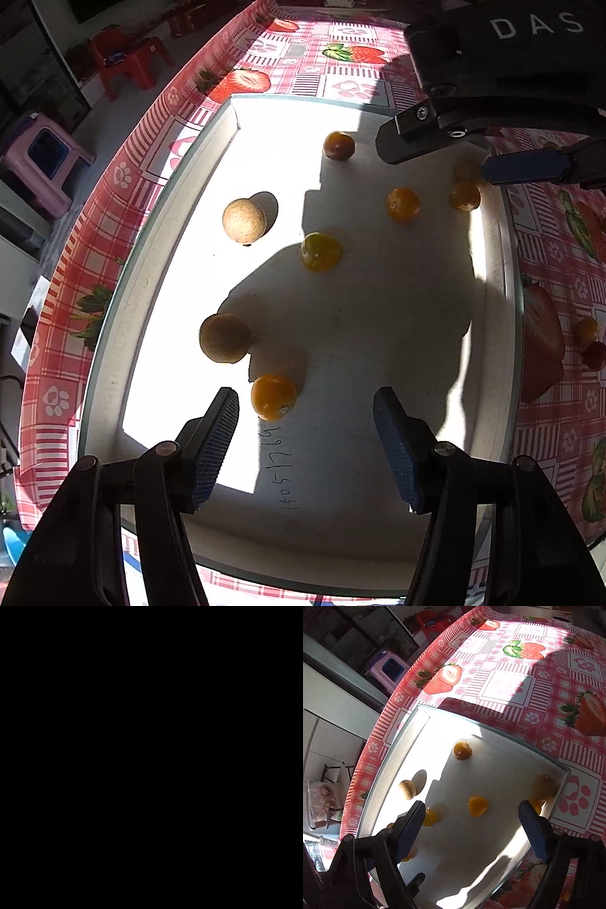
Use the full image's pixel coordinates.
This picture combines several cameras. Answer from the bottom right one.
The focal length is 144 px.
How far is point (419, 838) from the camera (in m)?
0.168
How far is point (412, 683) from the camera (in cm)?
20.9
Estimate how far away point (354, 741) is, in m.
0.993
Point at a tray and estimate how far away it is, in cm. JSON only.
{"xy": [409, 727], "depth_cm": 19.1}
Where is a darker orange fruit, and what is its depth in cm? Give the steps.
Location: (462, 750)
Edges: (456, 742), (467, 759)
Apparent size = sqrt((467 - 456)**2 + (759 - 742)**2) = 20 px
Real size ~ 2.4 cm
Depth = focal length * real size / apparent size = 144 * 2.4 / 20 = 17.3 cm
